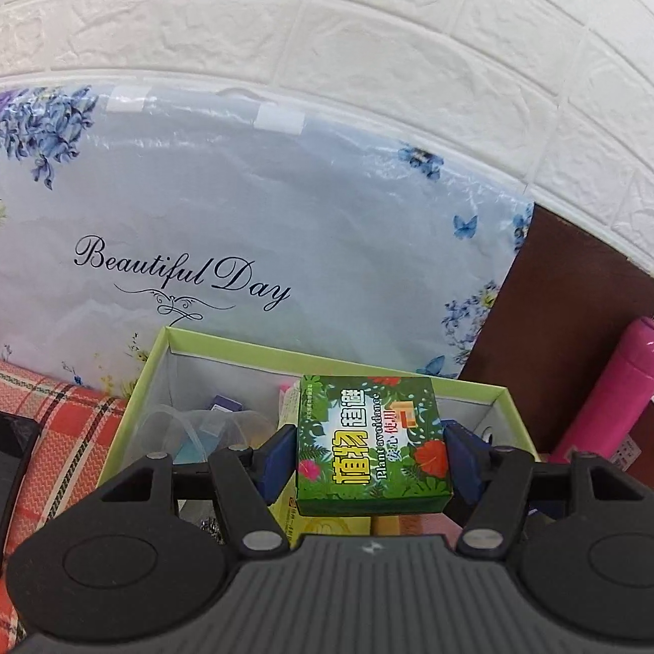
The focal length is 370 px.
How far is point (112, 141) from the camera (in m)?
0.175
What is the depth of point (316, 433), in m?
0.138
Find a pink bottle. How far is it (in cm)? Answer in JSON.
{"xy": [643, 357], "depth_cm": 28.7}
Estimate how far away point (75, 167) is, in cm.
17.6
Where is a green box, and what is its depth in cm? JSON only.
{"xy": [372, 451], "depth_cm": 13.5}
